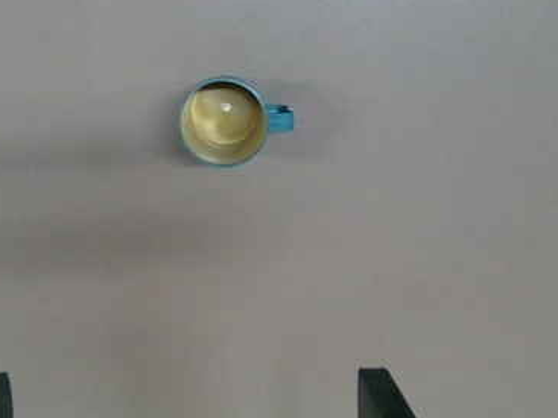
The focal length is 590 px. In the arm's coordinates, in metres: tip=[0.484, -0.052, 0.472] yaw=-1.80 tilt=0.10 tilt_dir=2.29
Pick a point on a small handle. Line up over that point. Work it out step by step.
Small handle: pixel (279, 114)
Spot straight below the gripper: (234, 137)
Gap right in the picture ≈ 0.045 m
Gap up in the picture ≈ 0.027 m
Picture right, in the arm's axes = (cos(yaw), sin(yaw)) = (cos(-1.80), sin(-1.80)) = (-0.227, -0.974)
Picture up, in the arm's axes = (-sin(yaw), cos(yaw)) = (0.974, -0.227)
Move = gap right × picture right + gap up × picture up = 0.045 × (-0.227, -0.974) + 0.027 × (0.974, -0.227) = (0.016, -0.050) m
New position = tip + move = (0.484, -0.052) + (0.016, -0.050) = (0.500, -0.102) m
Distance to move = √(0.016² + (-0.050)²) = 0.052 m
Lined up before the move (within 0.02 m)? 0.052 ≥ 0.02, so no
